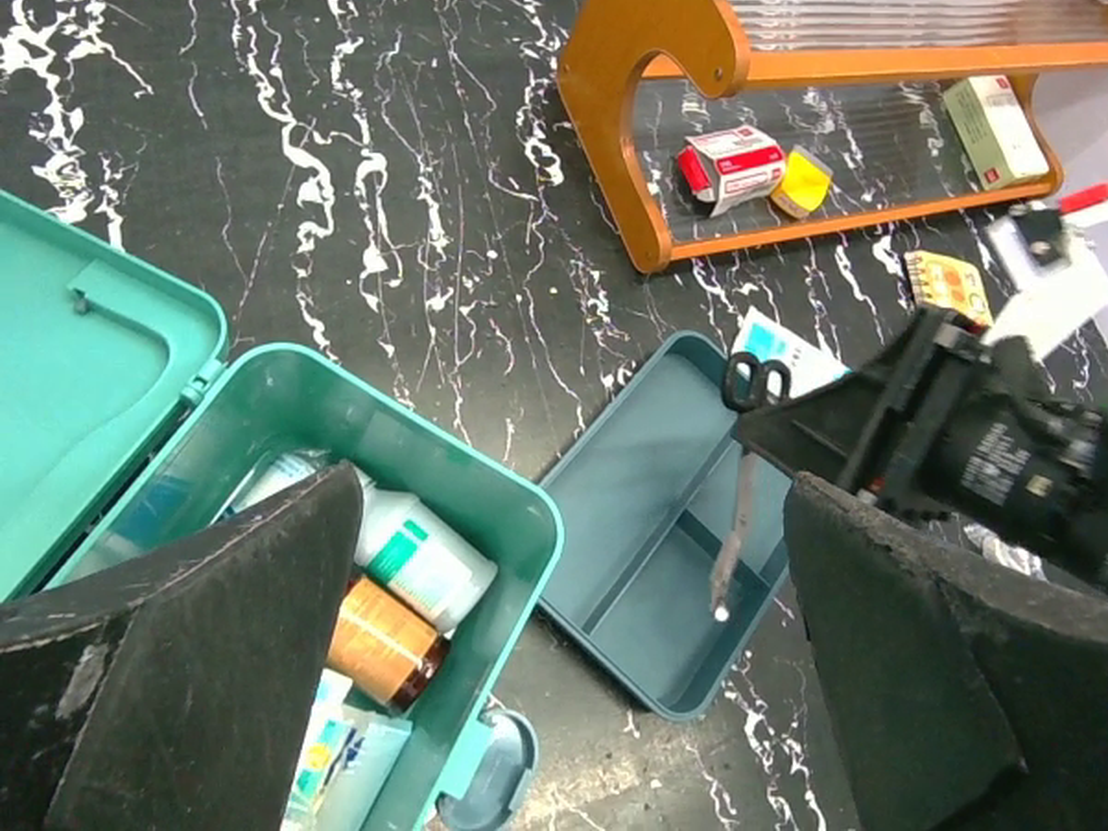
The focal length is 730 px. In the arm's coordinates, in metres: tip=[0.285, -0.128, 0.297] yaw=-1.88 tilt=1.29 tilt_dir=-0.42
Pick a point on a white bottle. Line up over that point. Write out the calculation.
White bottle: pixel (408, 550)
Spot straight below the gripper: (397, 608)
Error right in the picture ≈ 0.002 m
Error up in the picture ≈ 0.028 m
Picture right, in the arm's axes = (cos(yaw), sin(yaw)) = (cos(-1.88), sin(-1.88)) = (-0.304, -0.953)
Picture up, in the arm's axes = (-sin(yaw), cos(yaw)) = (0.953, -0.304)
Move = error right × picture right + error up × picture up = 0.002 × (-0.304, -0.953) + 0.028 × (0.953, -0.304) = (0.026, -0.010) m
New position = tip + move = (0.285, -0.128) + (0.026, -0.010) = (0.311, -0.138) m
Length of the move = √(0.026² + (-0.010)²) = 0.028 m
Lined up already (within 0.02 m)? 0.028 ≥ 0.02, so no
